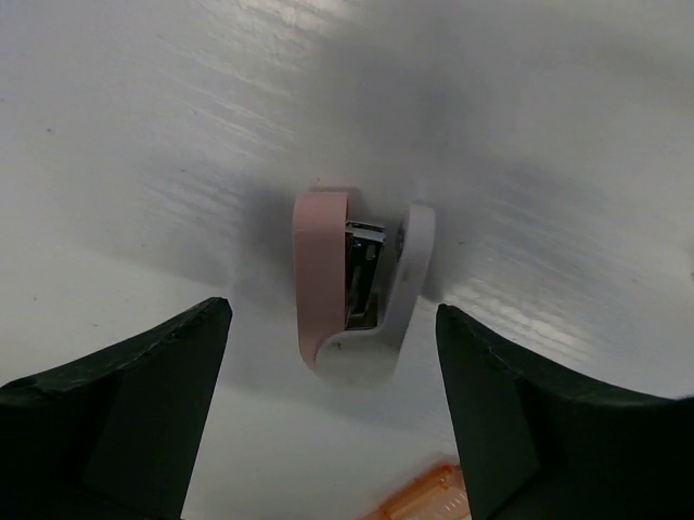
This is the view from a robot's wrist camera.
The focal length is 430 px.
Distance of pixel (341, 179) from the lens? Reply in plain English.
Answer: Around 5.6 inches.
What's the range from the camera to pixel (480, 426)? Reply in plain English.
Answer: Around 3.9 inches.
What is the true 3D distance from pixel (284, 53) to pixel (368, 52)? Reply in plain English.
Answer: I get 1.0 inches.
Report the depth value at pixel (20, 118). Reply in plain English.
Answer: That's 5.4 inches.
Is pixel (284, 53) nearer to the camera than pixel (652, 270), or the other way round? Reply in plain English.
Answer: Looks like pixel (284, 53).
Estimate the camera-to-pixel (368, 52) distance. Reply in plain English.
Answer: 4.9 inches or so.
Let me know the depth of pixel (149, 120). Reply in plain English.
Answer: About 5.4 inches.
